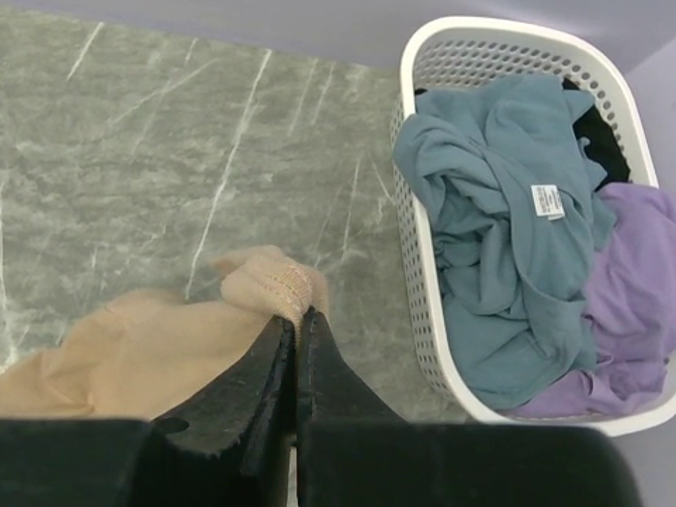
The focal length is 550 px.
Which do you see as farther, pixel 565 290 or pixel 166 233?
pixel 166 233

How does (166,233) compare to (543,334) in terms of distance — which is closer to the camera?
(543,334)

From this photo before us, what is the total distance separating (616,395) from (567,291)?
86 millimetres

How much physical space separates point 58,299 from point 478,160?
0.323 meters

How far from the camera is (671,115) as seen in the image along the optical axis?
522mm

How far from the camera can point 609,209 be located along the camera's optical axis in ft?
1.549

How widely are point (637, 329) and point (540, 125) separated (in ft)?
0.616

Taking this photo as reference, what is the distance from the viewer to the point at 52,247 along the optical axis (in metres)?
0.410

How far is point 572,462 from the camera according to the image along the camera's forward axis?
0.033 meters

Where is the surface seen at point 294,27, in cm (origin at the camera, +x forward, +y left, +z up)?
(49.6, 3.9, 20.3)

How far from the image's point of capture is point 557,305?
381 millimetres

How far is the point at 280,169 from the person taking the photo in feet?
1.599

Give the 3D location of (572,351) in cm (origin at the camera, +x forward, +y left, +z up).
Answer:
(38.8, -16.3, -6.8)

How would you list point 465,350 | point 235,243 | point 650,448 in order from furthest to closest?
point 650,448, point 235,243, point 465,350

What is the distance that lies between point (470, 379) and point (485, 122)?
9.29 inches

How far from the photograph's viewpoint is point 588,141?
0.511 meters

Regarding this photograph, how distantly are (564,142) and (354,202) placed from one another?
189 mm

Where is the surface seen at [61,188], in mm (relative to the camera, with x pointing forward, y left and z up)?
(424, 217, 51)

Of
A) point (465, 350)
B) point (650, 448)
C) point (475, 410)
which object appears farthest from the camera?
point (650, 448)

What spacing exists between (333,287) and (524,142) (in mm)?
205

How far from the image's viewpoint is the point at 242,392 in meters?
0.090

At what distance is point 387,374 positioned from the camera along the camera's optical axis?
1.524 feet

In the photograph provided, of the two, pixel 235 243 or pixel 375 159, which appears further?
pixel 375 159
